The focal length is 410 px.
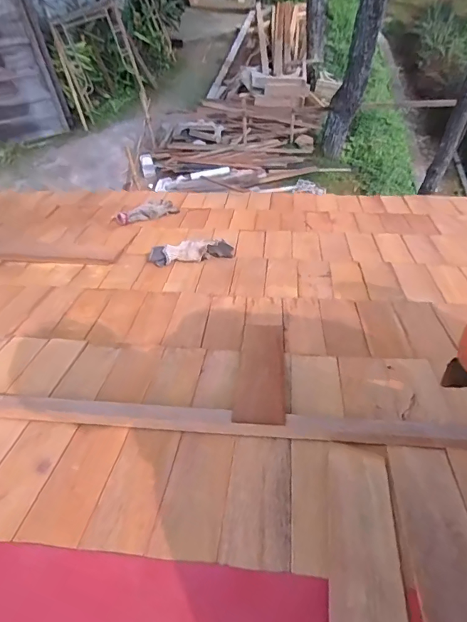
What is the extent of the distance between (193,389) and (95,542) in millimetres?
265

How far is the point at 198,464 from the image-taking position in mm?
553

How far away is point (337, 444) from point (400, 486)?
0.303 feet

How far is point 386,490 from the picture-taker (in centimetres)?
51.0

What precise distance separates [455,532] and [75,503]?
1.504 ft

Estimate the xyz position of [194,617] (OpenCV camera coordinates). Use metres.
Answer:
(-0.039, 0.308, 0.411)

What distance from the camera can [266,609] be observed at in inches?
16.54

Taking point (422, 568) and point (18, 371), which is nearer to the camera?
point (422, 568)

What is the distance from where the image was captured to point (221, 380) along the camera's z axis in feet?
2.249

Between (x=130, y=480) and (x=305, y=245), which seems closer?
(x=130, y=480)

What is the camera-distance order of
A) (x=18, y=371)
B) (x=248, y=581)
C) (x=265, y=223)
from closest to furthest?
(x=248, y=581) < (x=18, y=371) < (x=265, y=223)

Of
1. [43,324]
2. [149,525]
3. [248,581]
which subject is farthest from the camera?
[43,324]

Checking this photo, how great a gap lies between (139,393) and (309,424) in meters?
0.280

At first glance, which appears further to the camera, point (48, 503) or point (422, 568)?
point (48, 503)

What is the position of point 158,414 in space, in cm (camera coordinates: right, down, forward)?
(-11.2, 15.5, 61.0)

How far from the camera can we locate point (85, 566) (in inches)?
17.84

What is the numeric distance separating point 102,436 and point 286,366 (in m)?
0.323

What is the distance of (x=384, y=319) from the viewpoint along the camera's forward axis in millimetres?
856

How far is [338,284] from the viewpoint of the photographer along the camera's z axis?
3.226 ft

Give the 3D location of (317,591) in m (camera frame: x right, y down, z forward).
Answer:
(0.089, 0.296, 0.430)

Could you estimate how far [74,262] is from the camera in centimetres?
107.8

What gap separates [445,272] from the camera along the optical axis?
40.03 inches

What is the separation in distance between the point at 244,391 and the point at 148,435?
15.9cm
